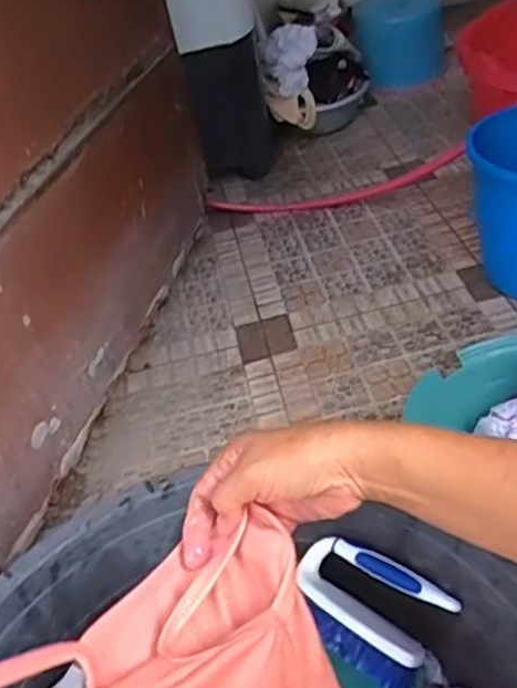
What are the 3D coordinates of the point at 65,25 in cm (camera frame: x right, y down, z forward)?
(-28.0, -46.3, 96.8)

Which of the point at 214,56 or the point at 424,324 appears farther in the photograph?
the point at 214,56

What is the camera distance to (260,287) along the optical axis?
4.230 ft

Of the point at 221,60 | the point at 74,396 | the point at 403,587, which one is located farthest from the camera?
the point at 221,60

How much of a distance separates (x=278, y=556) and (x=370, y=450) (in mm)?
89

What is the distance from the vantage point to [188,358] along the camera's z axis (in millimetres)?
1155

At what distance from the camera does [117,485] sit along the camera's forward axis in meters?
0.974

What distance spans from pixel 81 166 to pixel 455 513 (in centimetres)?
76.6

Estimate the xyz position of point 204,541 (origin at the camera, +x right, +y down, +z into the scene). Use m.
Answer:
(-0.032, 0.118, 0.415)

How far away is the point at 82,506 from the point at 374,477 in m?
0.668

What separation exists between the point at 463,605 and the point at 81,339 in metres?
0.615

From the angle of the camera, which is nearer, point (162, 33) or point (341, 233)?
point (162, 33)

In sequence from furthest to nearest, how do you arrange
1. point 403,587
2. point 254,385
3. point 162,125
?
point 162,125, point 254,385, point 403,587

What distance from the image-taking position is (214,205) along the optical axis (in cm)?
149.7

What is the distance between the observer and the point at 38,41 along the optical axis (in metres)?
0.923

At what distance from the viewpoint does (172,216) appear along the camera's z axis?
1273mm

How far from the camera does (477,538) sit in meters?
0.359

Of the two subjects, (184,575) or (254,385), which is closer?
(184,575)

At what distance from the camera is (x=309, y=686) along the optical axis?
392 mm

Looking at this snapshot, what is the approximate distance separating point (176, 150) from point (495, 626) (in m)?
0.991

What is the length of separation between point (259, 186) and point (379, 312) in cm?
62.3

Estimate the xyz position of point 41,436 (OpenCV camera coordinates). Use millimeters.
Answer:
(-273, 115, 877)

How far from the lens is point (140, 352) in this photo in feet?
3.935
